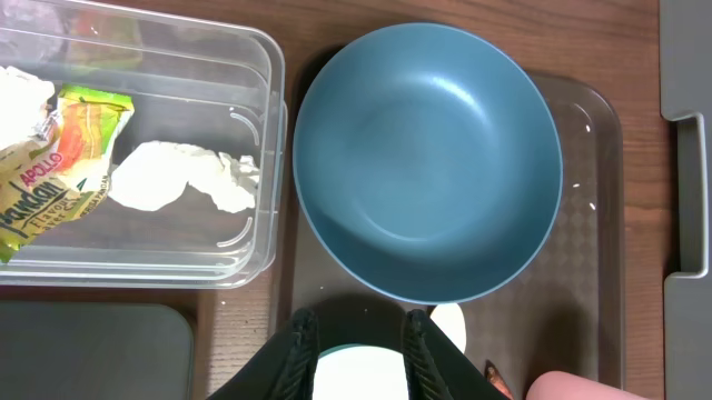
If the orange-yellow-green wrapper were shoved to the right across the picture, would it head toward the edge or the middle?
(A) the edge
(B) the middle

(B) the middle

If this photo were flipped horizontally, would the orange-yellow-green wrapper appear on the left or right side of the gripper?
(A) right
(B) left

(A) right

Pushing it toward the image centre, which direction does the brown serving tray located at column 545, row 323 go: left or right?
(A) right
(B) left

(B) left

